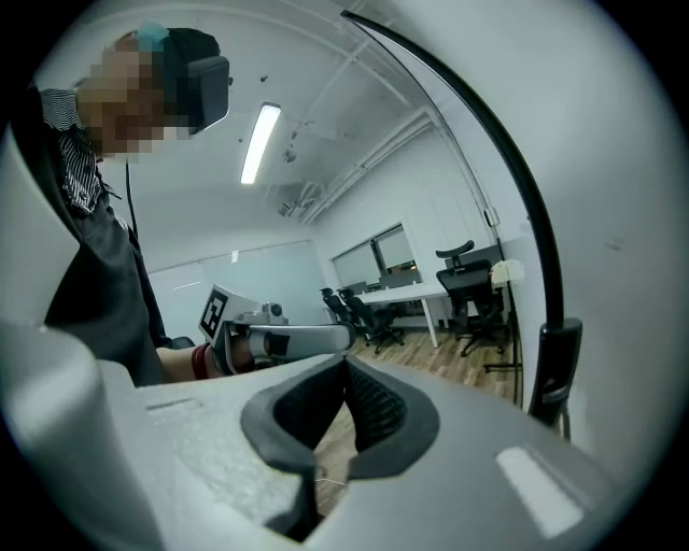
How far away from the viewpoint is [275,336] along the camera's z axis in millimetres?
168

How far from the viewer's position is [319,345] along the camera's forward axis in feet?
0.516

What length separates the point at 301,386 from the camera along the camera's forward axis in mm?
72

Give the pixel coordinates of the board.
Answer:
[630,216]

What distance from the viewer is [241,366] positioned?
180 mm

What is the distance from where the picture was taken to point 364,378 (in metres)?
0.085

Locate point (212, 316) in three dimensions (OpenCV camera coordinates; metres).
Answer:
(-0.191, 0.063, 0.191)

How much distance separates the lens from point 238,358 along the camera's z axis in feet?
0.590

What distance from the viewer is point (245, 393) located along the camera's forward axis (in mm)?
56

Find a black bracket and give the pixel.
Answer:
(559, 367)

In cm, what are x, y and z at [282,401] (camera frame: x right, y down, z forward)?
(-2.9, 5.9, 6.0)

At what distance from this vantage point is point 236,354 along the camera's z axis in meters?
0.180
